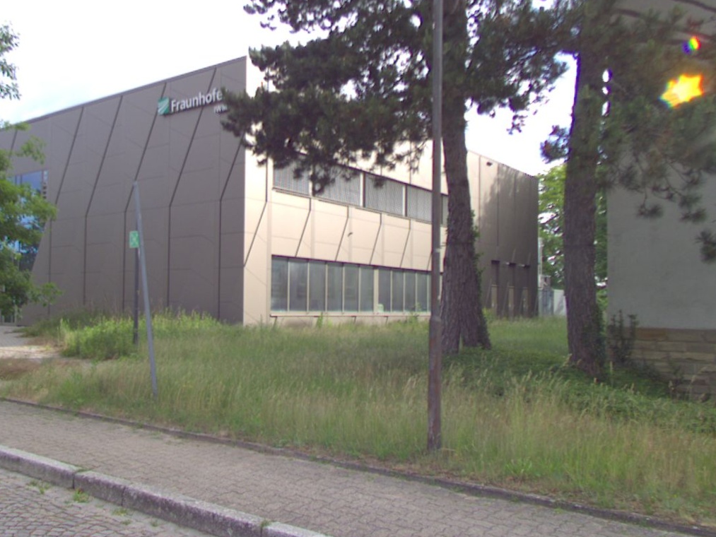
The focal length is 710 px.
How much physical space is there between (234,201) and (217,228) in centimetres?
122

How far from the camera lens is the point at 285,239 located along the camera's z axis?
87.8 feet

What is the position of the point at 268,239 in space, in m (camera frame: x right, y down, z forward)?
(-3.32, -1.06, 25.66)

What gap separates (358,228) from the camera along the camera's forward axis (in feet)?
102

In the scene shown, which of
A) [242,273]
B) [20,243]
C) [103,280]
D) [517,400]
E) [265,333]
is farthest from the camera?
[103,280]

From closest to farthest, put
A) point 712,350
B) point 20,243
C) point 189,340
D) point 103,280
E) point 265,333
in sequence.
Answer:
1. point 20,243
2. point 712,350
3. point 189,340
4. point 265,333
5. point 103,280

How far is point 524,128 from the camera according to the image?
2015cm

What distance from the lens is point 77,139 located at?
30.3 meters

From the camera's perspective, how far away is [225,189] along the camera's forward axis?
82.7ft

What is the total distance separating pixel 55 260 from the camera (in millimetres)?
30703

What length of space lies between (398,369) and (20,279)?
25.8 ft

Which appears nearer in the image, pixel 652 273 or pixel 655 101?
pixel 655 101

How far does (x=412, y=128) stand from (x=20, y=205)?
28.4 ft

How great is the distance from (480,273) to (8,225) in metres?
10.5

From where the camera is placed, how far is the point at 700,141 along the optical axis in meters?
8.10

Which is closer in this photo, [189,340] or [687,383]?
[687,383]

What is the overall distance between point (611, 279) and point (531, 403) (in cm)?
1024

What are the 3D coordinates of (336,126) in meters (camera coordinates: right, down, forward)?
(-0.38, -2.25, 11.65)

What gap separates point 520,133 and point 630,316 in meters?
5.60

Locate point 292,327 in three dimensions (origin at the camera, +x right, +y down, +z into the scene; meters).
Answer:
(-2.24, 1.96, 23.88)

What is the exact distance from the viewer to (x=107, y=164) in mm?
29007

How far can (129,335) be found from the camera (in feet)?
62.0

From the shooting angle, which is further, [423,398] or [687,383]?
[687,383]
